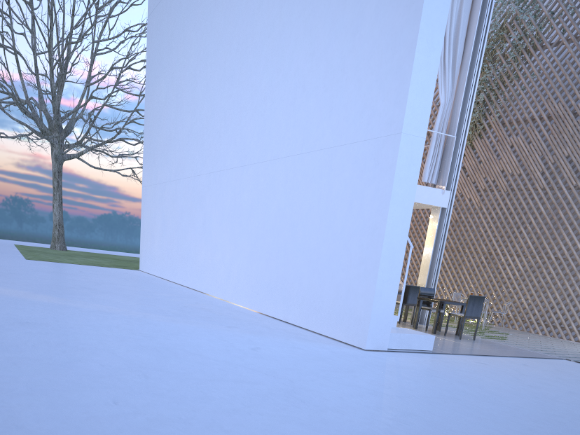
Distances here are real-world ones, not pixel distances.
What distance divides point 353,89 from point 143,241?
6.73 m

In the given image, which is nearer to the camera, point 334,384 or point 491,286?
point 334,384

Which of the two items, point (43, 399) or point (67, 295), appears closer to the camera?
point (43, 399)

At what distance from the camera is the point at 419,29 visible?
425cm

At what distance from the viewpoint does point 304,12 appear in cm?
579

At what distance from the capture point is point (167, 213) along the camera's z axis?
939cm

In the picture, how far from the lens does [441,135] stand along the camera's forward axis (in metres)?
6.85

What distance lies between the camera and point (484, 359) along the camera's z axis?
14.6ft

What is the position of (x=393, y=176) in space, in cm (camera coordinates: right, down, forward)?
(67, -24, 422)

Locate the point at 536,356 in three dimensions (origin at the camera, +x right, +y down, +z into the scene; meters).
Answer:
(2.10, 1.11, 4.92)

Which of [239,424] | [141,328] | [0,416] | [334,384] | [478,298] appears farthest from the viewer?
[478,298]

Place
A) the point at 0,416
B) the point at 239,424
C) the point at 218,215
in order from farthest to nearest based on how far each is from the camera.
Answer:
the point at 218,215, the point at 239,424, the point at 0,416

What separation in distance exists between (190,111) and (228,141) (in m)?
1.65

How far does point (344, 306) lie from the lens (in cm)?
449

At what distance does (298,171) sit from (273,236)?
651 millimetres

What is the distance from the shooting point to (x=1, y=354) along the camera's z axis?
104 inches

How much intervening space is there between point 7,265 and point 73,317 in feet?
15.8

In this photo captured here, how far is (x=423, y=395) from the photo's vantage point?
283 cm

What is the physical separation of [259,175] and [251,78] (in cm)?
101

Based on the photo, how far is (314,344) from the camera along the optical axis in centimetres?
415

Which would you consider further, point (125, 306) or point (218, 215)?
point (218, 215)

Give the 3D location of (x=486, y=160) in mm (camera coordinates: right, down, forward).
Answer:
(2599, -666, 8689)

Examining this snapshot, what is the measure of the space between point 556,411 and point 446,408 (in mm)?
663
